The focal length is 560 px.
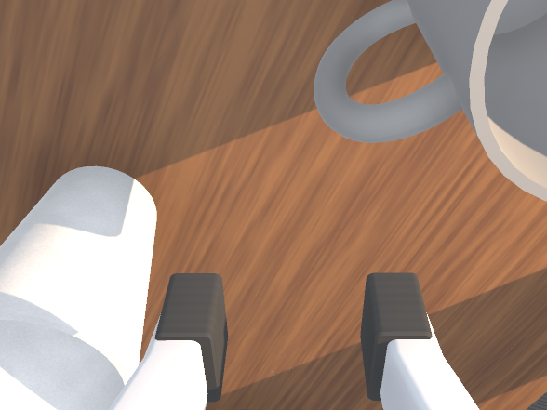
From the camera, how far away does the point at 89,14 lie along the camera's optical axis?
0.720 feet

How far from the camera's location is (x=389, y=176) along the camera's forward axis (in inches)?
10.24

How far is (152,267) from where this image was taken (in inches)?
11.70

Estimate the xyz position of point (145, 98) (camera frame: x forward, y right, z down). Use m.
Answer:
(0.240, -0.053, -0.045)

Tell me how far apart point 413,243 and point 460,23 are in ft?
0.59

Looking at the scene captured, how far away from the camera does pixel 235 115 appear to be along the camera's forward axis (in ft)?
0.80

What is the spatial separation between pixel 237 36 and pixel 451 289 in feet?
0.58

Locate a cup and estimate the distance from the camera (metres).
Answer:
(58,285), 0.190 metres

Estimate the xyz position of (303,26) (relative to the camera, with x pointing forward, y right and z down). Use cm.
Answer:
(21.9, 1.2, -7.0)

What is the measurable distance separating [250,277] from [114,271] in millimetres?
101

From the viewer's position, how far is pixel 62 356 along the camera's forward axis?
0.24 meters

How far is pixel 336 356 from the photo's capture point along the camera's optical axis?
13.31 inches

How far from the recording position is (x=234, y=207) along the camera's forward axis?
27.3 cm

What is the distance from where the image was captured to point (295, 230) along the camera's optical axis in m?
0.28
